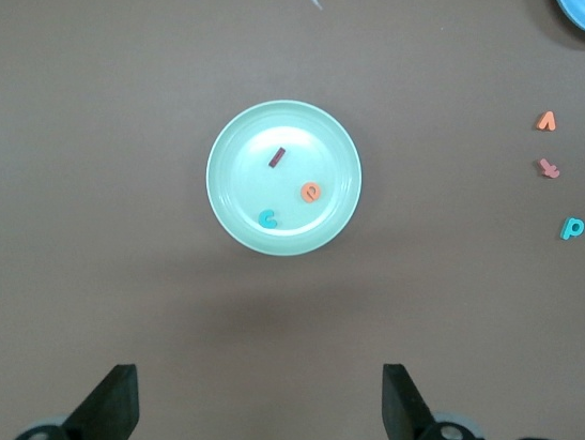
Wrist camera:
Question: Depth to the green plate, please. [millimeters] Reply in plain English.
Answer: Around 544 millimeters.

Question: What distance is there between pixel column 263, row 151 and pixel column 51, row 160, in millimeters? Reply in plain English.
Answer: Approximately 276 millimeters.

